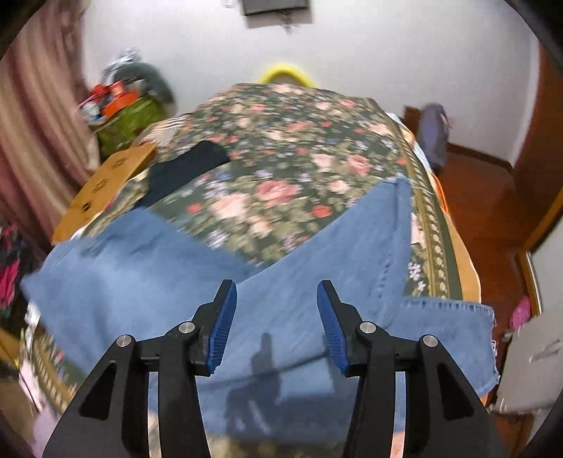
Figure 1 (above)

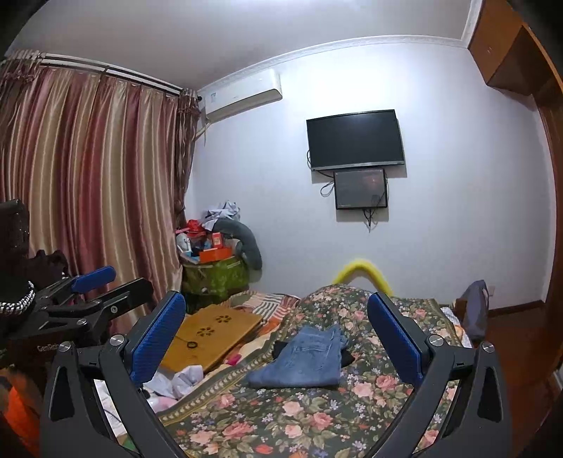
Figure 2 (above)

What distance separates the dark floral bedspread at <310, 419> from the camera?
Maybe 31.8 cm.
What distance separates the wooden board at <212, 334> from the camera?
Around 83.6 cm.
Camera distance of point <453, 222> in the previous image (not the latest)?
Its depth is about 90.2 cm.
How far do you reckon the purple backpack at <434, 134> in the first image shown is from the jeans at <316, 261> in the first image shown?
138.5 cm or so.
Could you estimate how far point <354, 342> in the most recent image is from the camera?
63.5 cm or so.
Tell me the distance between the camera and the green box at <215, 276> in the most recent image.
Depth: 167.5 cm.
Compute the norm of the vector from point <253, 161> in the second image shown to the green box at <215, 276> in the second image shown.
106.9 cm
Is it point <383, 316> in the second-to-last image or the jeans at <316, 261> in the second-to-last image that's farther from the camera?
Probably the jeans at <316, 261> in the second-to-last image.
